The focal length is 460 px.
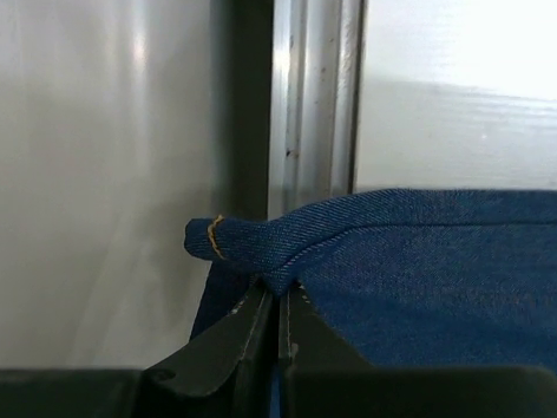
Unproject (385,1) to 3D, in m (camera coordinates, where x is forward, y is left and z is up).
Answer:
(0.232, -0.053, 0.102)

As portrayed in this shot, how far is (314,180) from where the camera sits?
0.292 metres

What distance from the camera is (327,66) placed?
10.96 inches

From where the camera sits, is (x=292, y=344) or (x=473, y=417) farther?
(x=292, y=344)

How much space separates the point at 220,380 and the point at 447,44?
218mm

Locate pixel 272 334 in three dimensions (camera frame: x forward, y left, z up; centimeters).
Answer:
(9.5, 0.1, -2.6)

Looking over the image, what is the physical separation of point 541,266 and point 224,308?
0.162m

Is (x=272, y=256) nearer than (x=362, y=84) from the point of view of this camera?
Yes

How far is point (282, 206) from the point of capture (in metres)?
0.301

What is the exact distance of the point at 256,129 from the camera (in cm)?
30.6

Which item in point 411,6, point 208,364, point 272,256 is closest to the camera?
point 208,364

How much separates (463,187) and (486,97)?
0.047m

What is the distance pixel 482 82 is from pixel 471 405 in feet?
0.773

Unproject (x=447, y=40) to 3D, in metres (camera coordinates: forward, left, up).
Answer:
(0.232, -0.085, 0.084)

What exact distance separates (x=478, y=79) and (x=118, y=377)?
0.797 feet

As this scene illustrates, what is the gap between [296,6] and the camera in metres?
0.273

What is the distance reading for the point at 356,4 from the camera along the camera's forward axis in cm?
24.5

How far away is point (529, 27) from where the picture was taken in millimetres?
227

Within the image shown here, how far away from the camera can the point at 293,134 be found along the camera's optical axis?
0.970ft

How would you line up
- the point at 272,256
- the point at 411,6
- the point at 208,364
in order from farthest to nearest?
1. the point at 411,6
2. the point at 272,256
3. the point at 208,364

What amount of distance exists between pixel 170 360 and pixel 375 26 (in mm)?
205

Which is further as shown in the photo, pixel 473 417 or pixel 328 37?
pixel 328 37

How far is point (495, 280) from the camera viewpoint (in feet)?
0.705
